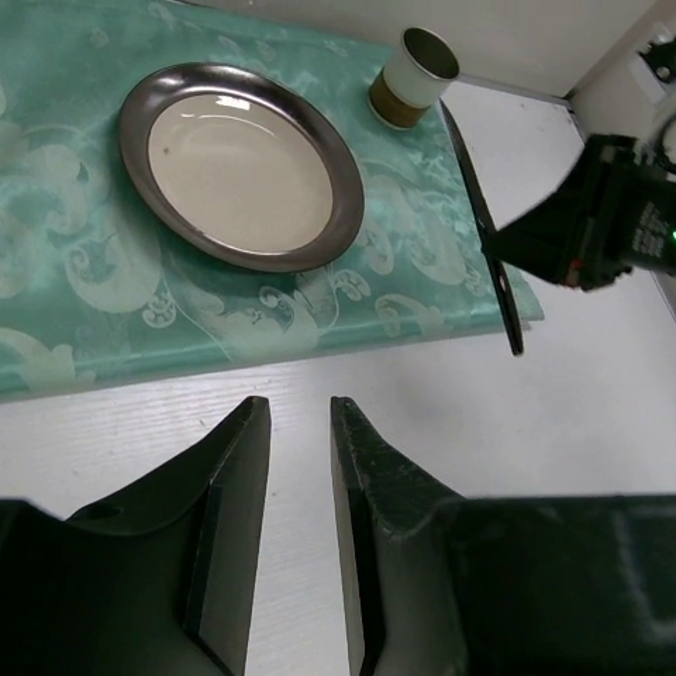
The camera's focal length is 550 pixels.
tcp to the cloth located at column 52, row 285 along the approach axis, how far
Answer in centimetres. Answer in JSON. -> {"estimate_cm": 19.3}
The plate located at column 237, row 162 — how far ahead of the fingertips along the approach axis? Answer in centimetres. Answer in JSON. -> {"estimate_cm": 35.9}
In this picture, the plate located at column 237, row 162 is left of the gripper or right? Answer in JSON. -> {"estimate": "left"}
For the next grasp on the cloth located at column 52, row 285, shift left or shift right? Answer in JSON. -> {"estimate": "left"}
